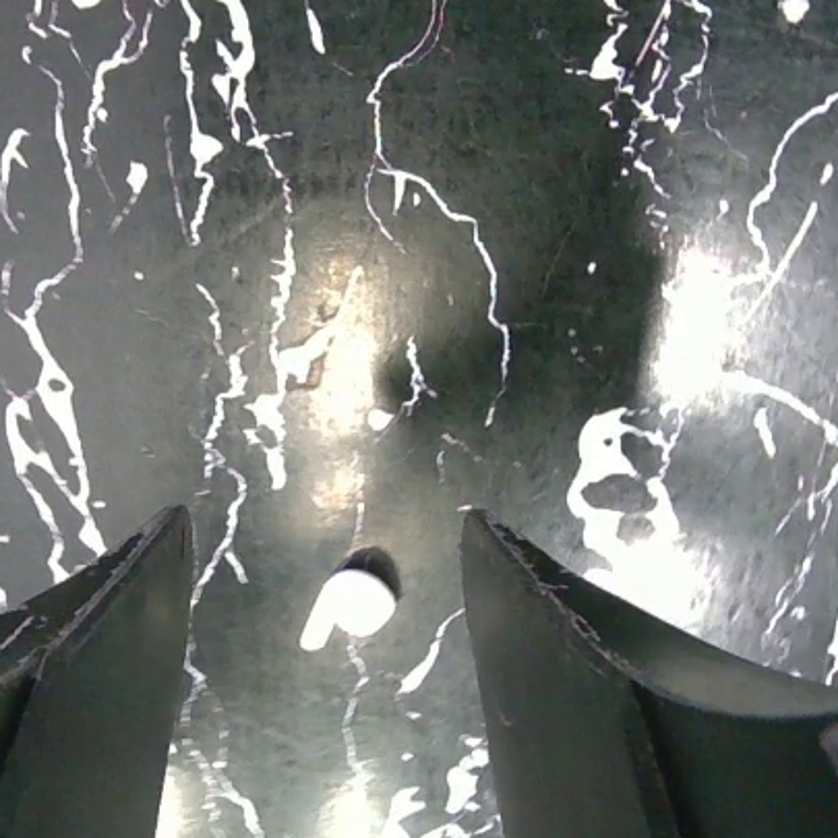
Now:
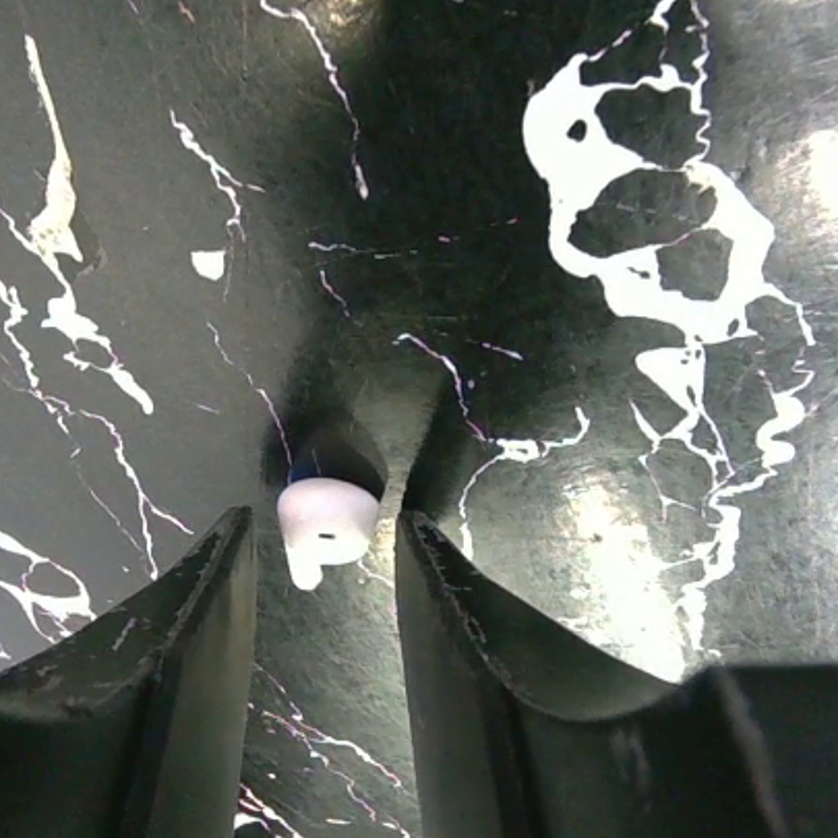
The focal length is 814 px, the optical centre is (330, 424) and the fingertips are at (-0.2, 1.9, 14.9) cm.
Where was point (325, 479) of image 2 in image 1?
[367, 574]
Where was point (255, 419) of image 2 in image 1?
[343, 520]
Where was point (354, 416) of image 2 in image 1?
[406, 543]
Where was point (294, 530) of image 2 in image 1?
[325, 604]
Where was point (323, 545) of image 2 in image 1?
[341, 618]
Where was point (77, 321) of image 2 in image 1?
[272, 414]
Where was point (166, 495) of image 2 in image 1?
[245, 548]
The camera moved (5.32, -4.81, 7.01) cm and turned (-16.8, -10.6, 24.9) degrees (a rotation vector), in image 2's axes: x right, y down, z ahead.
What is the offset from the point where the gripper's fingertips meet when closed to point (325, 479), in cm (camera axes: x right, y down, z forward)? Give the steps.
Same point in image 1: (367, 574)
Lens distortion: small
Without the rotation = (367, 574) rotated by (16.8, 10.6, -24.9) degrees = (526, 277)
Shift in y = 277 - 479 = -202 px
Pixels from centre = 277 - 424 = -147 px
Depth = (focal length * move down - pixels from centre * move ahead) / shift = (814 * (-4.81) - (-147) * 7.01) / (-202) = (-3915.34 - (-1030.47)) / (-202) = -2884.87 / (-202) = 14.3 cm
Right of the camera = (x - centre x) * depth / focal length = (325 - 330) * 14.3 / 814 = -0.1 cm
Down from the camera = (y - centre y) * depth / focal length = (479 - 424) * 14.3 / 814 = 1.0 cm
From the fingertips = (right, down, depth) - fingertips = (-0.1, 1.0, 14.3) - (-0.2, 1.9, 14.9) = (0.1, -0.9, -0.6) cm
Between the fingers? maybe
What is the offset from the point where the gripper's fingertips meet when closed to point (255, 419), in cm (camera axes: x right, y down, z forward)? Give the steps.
Same point in image 1: (343, 520)
Lens distortion: small
Without the rotation = (343, 520) rotated by (16.8, 10.6, -24.9) degrees = (481, 237)
Shift in x = 481 - 255 = 226 px
Pixels from centre = 481 - 330 = 151 px
Depth = (focal length * move right - pixels from centre * move ahead) / shift = (814 * 5.32 - 151 * 7.01) / 226 = (4330.48 - 1058.51) / 226 = 3271.97 / 226 = 14.5 cm
Right of the camera = (x - centre x) * depth / focal length = (255 - 330) * 14.5 / 814 = -1.3 cm
Down from the camera = (y - centre y) * depth / focal length = (419 - 424) * 14.5 / 814 = -0.1 cm
From the fingertips = (right, down, depth) - fingertips = (-1.3, -0.1, 14.5) - (-0.2, 1.9, 14.9) = (-1.1, -2.0, -0.4) cm
Between the fingers? maybe
